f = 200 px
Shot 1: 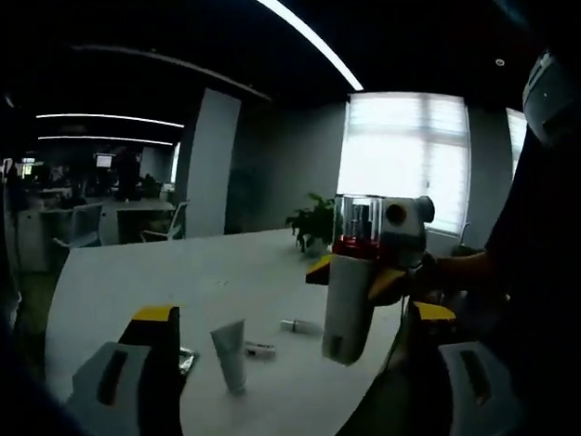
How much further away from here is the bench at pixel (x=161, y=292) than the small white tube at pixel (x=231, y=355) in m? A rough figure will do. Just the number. 0.29
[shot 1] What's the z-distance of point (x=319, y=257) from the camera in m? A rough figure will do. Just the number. 1.12
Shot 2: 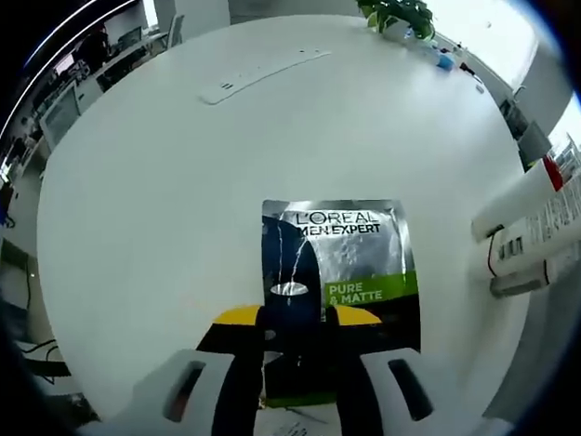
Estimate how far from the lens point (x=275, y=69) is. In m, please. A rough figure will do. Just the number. 0.26
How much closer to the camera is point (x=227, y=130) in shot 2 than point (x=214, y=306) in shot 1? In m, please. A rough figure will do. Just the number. 0.34
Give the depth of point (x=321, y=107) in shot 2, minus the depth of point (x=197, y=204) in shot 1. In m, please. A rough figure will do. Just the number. -2.65
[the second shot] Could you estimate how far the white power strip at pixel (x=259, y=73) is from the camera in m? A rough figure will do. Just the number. 0.25
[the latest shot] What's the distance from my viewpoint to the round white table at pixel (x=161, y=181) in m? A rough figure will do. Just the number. 0.16
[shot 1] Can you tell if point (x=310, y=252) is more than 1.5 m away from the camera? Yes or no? no
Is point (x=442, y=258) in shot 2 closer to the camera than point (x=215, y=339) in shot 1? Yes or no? yes
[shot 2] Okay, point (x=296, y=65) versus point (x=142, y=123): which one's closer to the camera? point (x=142, y=123)
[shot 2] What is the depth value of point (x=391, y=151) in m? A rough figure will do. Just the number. 0.18
